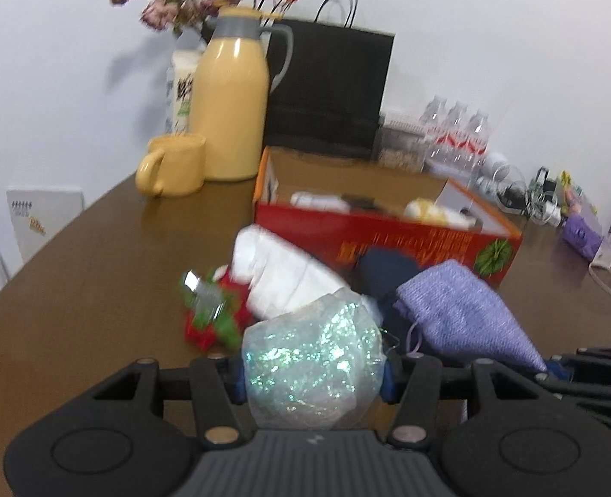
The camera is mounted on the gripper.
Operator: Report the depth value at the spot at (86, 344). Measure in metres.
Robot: 0.204 metres
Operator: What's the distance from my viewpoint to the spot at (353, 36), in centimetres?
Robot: 55.2 centimetres
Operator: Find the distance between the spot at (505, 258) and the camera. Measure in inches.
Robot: 13.9 inches
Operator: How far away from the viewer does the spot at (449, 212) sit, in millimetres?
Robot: 403 millimetres
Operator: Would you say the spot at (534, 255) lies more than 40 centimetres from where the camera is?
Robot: yes
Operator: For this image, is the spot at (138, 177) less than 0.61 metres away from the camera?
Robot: yes
